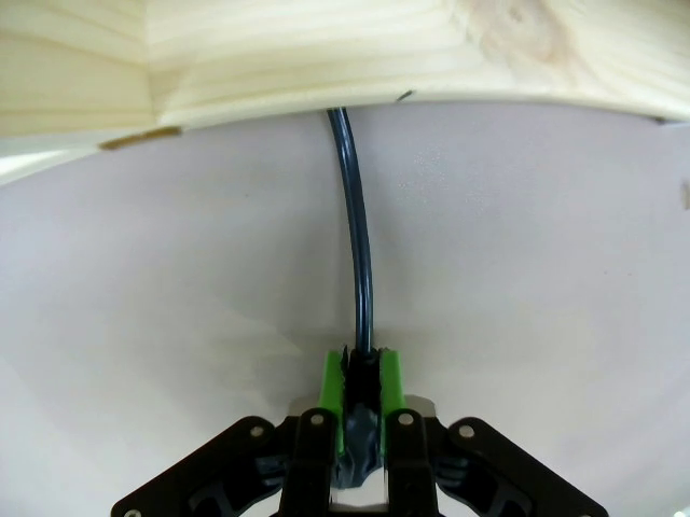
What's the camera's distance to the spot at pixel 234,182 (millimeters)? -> It's about 145 millimeters away.
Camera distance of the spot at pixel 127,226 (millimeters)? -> The depth is 149 millimeters.
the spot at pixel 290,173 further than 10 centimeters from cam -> Yes
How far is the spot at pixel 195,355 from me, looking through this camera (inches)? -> About 7 inches from the camera.
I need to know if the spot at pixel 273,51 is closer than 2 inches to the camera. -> No
